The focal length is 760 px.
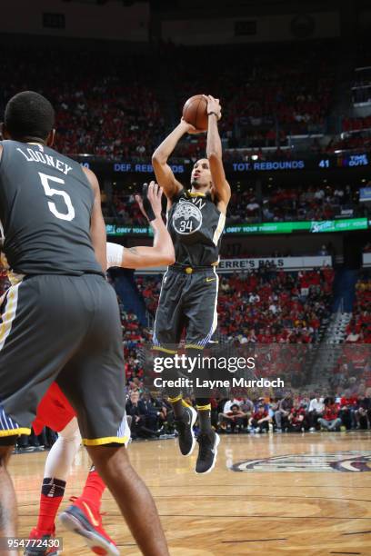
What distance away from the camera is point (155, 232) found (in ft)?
14.5

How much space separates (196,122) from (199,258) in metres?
1.27

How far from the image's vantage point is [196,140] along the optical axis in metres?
37.6

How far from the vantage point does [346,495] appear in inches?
308

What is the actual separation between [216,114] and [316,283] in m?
27.3

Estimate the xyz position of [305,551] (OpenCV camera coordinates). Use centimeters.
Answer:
(78, 176, 491)

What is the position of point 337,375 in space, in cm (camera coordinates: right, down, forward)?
(483, 310, 2423)

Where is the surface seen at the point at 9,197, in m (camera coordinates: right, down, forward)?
(-0.77, -0.35, 3.35)

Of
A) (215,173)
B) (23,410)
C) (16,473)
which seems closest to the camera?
(23,410)

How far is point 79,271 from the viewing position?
3357 mm

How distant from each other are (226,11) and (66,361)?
134ft

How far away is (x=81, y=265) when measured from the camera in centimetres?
338

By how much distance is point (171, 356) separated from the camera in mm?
7348

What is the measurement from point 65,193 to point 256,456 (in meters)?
11.0

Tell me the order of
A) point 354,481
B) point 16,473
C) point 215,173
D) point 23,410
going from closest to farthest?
point 23,410, point 215,173, point 354,481, point 16,473

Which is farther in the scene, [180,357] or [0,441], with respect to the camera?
[180,357]

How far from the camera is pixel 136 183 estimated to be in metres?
37.8

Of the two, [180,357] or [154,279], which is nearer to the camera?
[180,357]

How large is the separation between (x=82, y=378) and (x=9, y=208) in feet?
2.66

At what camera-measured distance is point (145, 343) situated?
25.7 m

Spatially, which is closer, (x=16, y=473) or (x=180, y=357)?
(x=180, y=357)

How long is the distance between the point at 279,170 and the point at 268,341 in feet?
34.6

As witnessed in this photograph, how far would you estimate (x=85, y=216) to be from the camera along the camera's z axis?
354 cm
